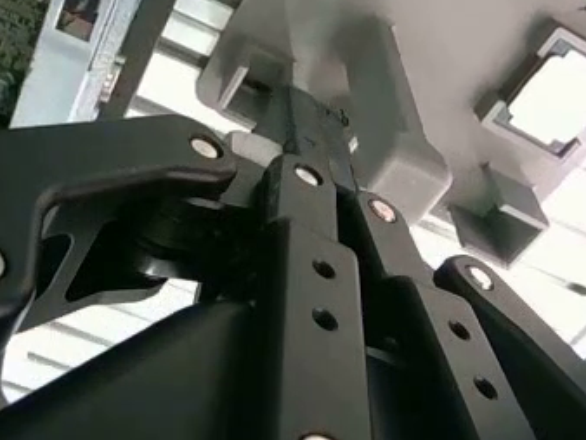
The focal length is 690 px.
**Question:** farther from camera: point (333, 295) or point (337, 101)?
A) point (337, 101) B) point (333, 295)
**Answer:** A)

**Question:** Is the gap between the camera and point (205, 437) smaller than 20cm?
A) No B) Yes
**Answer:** B)

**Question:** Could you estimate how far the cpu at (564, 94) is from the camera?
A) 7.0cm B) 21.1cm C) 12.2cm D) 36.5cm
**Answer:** D)

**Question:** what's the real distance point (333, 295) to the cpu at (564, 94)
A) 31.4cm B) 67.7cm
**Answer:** A)

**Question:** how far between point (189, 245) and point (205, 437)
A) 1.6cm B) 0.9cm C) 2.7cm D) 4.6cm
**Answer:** D)

